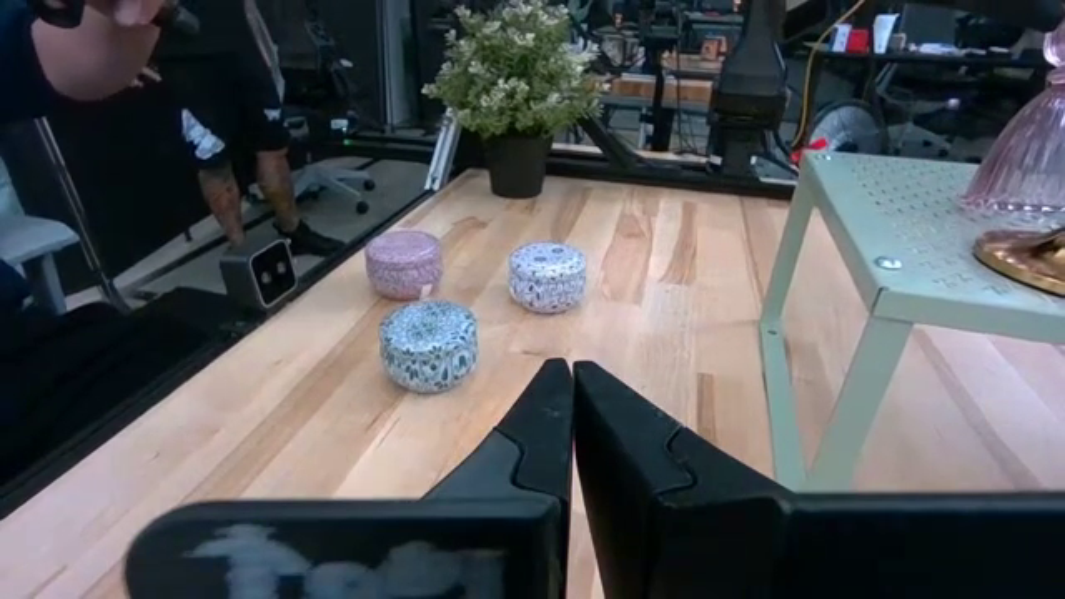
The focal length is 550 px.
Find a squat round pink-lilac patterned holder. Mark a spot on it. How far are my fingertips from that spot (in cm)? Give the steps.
Where the fingertips would meet: at (583, 394), depth ≈ 10.9 cm
Squat round pink-lilac patterned holder: at (405, 260), depth ≈ 42.7 cm
Forward = object depth − fingertip depth = 42.7 − 10.9 = 31.8 cm
Right of the fingertips ≈ -10.9 cm
Down from the fingertips ≈ -5.1 cm
Straight-line distance = √(forward² + right² + down²) = √(31.8² + (-10.9)² + (-5.1)²) = 34.0 cm
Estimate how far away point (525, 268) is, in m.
0.421
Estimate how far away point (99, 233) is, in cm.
220.8
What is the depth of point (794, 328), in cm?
42.7
